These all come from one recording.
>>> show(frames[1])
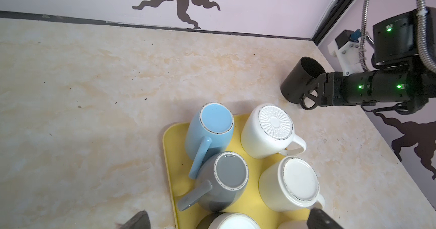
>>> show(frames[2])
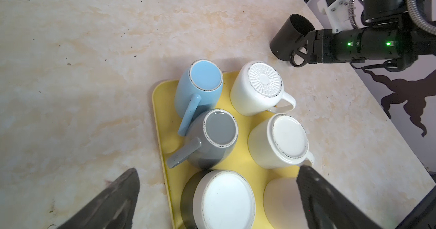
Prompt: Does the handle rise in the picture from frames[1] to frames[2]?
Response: yes

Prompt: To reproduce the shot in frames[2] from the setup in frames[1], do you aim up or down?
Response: down

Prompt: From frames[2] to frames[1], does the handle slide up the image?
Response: no

